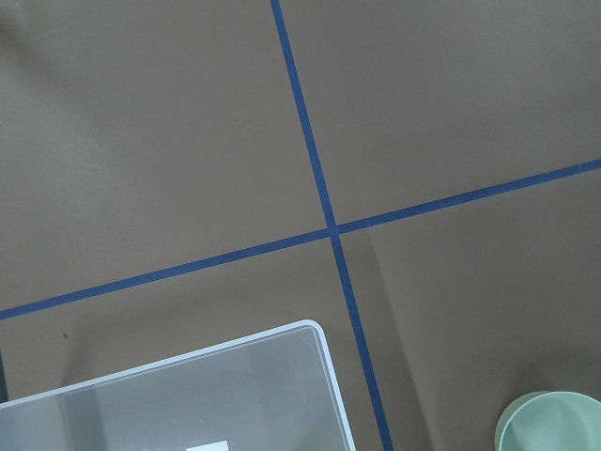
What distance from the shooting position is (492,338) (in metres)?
0.452

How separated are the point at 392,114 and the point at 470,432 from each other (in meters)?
0.346

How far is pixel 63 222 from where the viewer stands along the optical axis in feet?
1.661

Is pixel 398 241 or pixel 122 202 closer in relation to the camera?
pixel 398 241

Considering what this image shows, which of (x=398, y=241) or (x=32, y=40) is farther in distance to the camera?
(x=32, y=40)

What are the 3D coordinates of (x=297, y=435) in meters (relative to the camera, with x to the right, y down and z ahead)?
(-0.004, 0.219, 0.458)

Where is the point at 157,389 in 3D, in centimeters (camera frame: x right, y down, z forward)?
(-15.6, 17.7, 47.5)

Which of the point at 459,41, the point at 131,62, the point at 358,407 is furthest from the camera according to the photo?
the point at 131,62

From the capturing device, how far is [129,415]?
475 millimetres

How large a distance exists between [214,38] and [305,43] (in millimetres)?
108

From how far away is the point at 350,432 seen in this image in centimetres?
45.4

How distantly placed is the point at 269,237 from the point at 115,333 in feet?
0.666

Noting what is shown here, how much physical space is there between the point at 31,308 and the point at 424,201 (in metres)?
0.461

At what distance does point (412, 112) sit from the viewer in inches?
19.01

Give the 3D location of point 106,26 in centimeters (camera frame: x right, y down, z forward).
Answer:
(-23.5, -24.3, 52.6)

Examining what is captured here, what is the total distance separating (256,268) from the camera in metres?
0.481

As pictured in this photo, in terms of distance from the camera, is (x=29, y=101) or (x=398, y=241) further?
(x=29, y=101)

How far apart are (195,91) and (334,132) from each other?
0.169m

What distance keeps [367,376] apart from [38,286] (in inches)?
15.19

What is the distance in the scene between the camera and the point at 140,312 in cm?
48.7

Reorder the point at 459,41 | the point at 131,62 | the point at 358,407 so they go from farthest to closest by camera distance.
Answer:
the point at 131,62
the point at 459,41
the point at 358,407

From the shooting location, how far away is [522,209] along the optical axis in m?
0.462

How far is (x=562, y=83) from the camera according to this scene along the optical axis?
0.471 m
